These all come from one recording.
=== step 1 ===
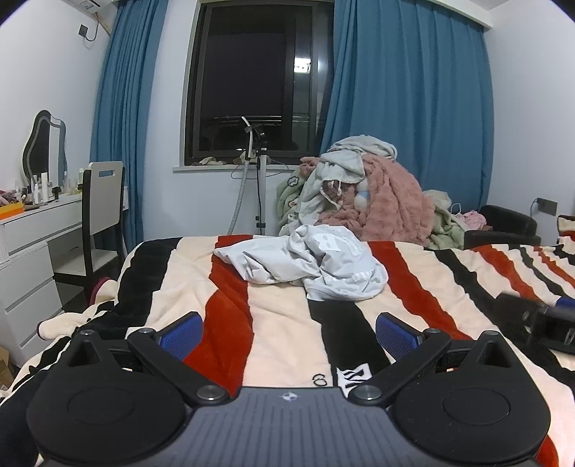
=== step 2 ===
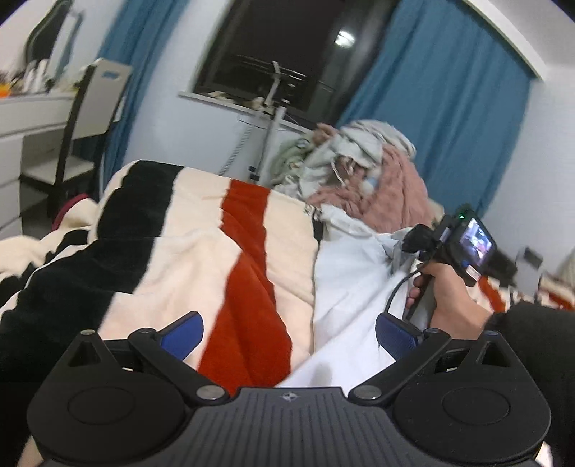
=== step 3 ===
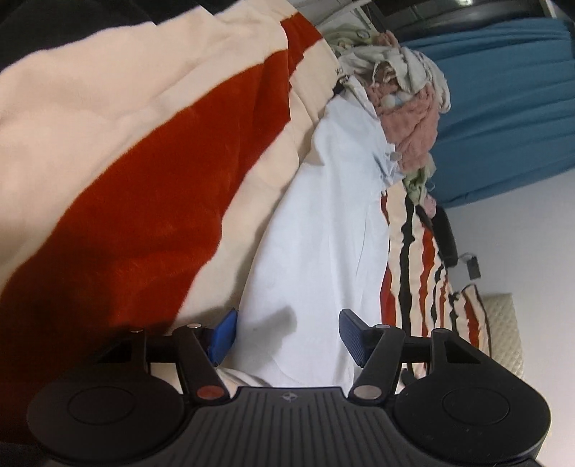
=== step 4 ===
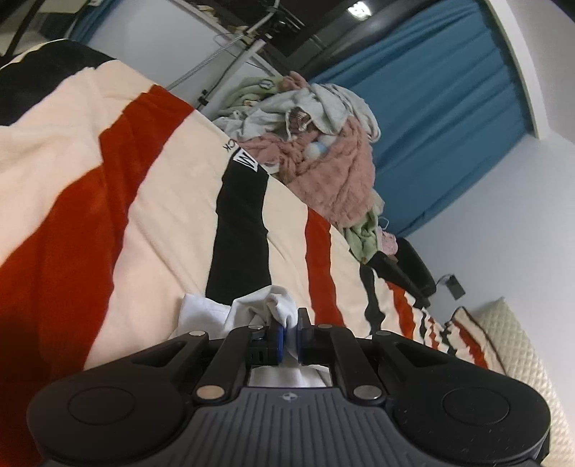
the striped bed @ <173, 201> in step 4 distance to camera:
0.30 m
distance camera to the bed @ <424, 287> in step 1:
0.57 m
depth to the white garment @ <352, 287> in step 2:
0.40 m
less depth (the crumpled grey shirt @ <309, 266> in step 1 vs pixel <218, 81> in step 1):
the crumpled grey shirt @ <309, 266> in step 1
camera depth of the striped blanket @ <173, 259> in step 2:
0.27 m
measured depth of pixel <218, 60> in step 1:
1.59 m
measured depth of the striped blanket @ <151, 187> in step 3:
0.13 m
